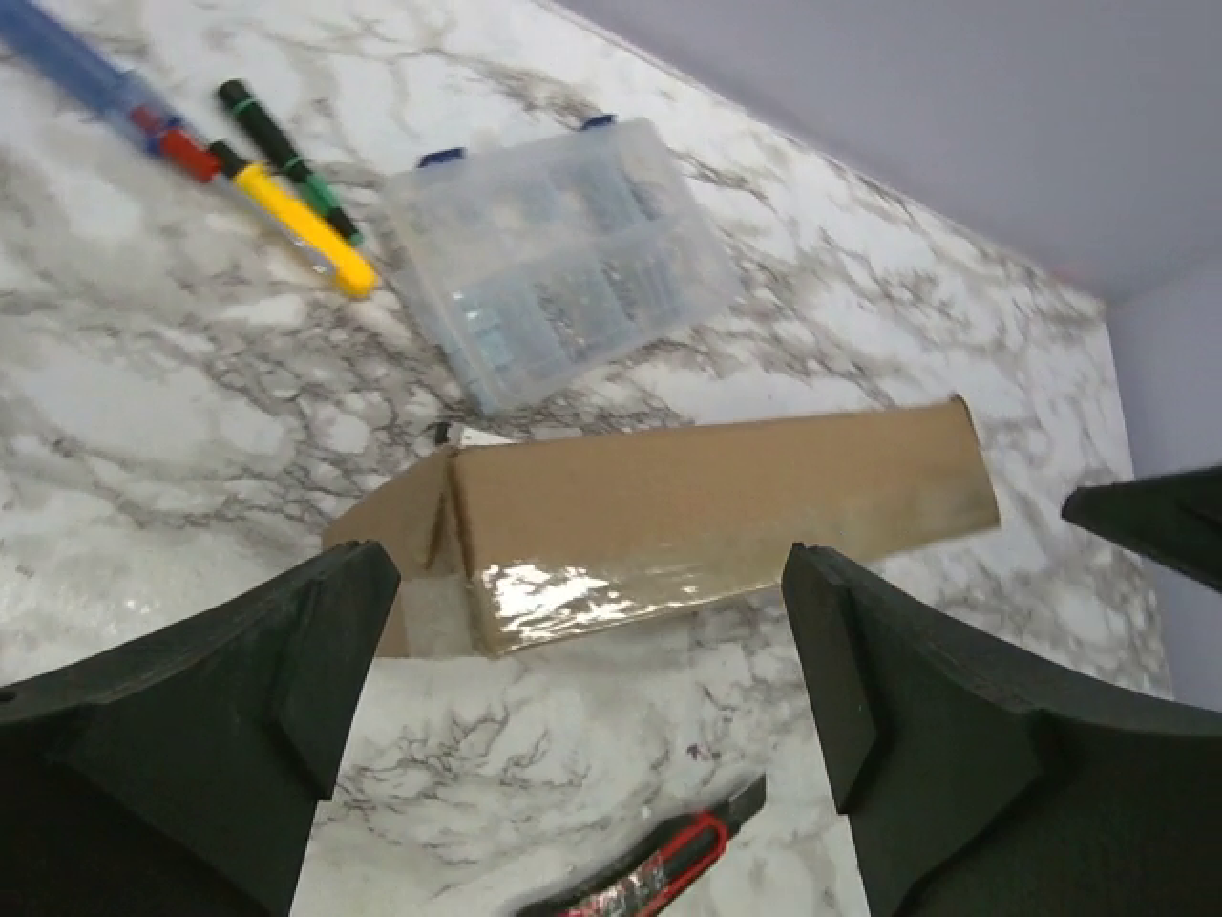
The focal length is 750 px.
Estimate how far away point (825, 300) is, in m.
0.608
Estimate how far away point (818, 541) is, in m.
0.279
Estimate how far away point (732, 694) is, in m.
0.466
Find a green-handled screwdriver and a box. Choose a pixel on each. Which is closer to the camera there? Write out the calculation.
Green-handled screwdriver: pixel (239, 104), depth ≈ 38.2 cm
Box: pixel (531, 543), depth ≈ 22.0 cm
Comparison: 22.0 < 38.2
Closer to the camera: box
